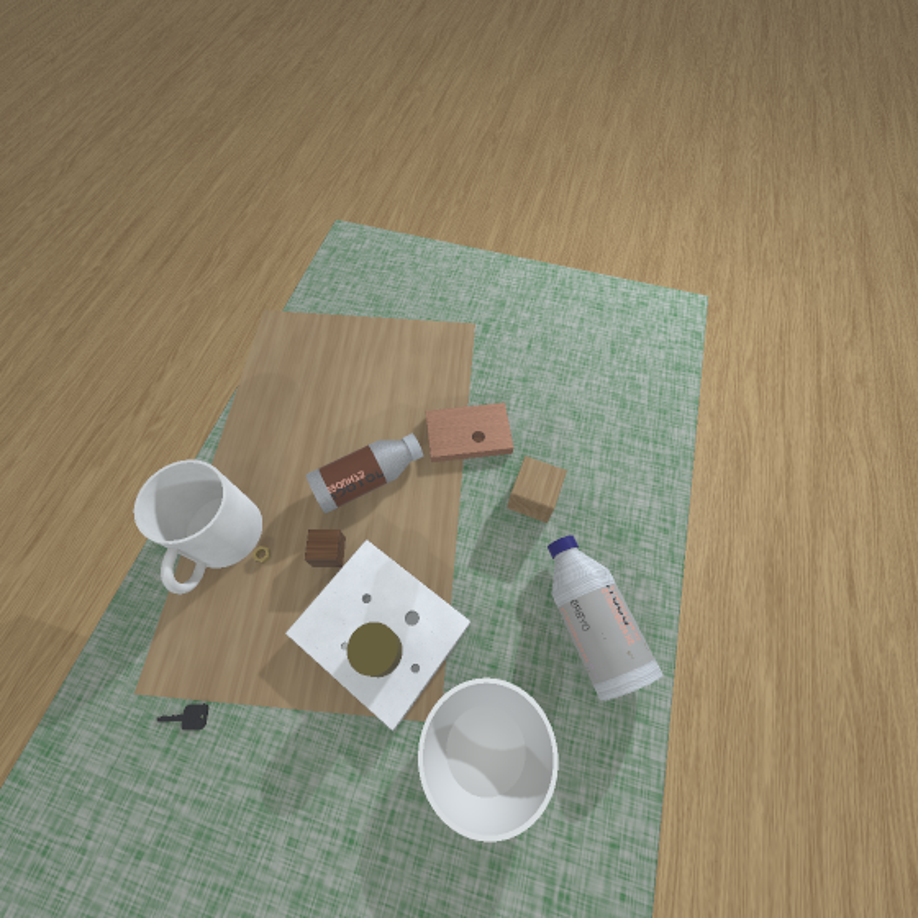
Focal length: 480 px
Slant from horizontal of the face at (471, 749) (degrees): 0
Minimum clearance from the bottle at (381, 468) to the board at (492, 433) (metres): 0.009
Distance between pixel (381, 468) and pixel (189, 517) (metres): 0.225
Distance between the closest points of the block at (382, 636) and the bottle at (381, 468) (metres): 0.050
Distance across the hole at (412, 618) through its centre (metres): 0.015
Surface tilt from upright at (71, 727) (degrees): 90
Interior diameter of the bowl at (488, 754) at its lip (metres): 0.111
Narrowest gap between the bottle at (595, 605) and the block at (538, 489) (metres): 0.030
